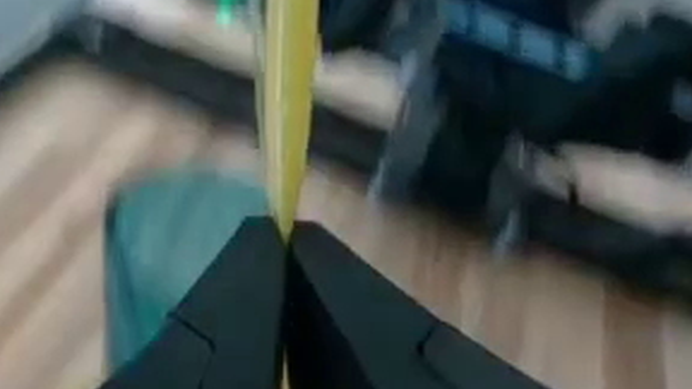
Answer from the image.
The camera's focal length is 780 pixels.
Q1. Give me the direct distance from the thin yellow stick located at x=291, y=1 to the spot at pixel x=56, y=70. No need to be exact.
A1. about 65 cm

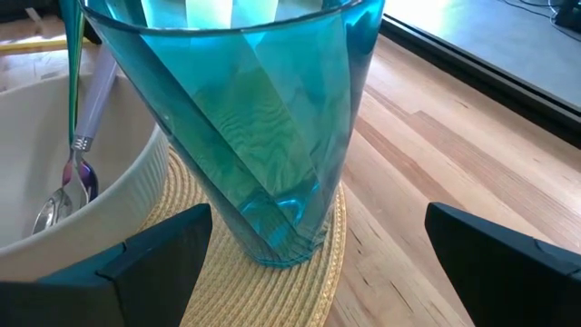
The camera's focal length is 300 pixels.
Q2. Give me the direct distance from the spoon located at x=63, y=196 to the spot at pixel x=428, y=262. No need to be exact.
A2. about 24 cm

